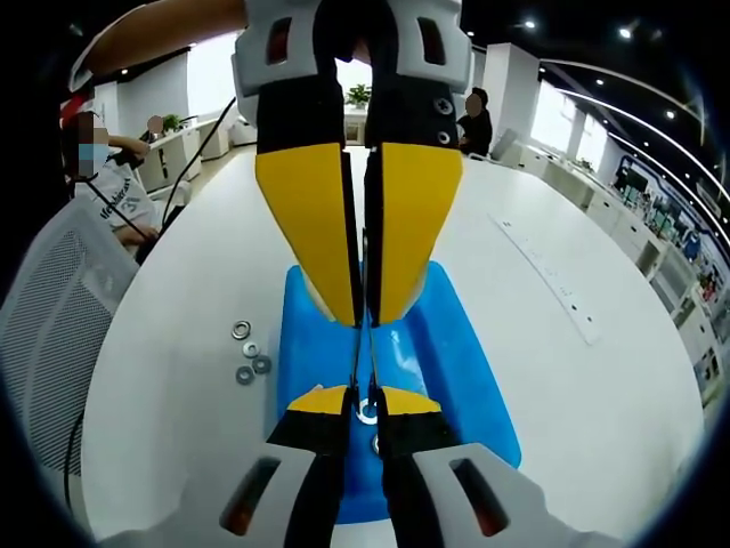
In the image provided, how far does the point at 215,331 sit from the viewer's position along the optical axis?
18.4 centimetres

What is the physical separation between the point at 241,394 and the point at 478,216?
42.8cm

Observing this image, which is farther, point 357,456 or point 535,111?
point 535,111

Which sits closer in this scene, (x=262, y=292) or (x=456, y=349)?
(x=456, y=349)

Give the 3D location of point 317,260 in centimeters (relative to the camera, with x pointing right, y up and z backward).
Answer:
(-1.2, 0.4, -5.8)

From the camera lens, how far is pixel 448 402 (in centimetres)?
15.2

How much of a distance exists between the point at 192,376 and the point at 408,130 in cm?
21.7

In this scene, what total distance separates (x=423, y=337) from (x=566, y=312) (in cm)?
21.6

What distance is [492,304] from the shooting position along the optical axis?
23.6 cm

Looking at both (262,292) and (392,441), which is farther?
(262,292)

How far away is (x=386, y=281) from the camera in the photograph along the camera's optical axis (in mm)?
62

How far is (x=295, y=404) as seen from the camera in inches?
3.25

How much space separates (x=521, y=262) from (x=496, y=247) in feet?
0.148

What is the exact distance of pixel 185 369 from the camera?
0.151 metres

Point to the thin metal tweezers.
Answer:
[355,368]

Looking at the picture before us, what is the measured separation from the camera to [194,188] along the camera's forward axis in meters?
2.242

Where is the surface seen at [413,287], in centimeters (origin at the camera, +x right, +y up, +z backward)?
(1.2, -0.2, -6.3)

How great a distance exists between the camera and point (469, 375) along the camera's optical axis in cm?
13.7
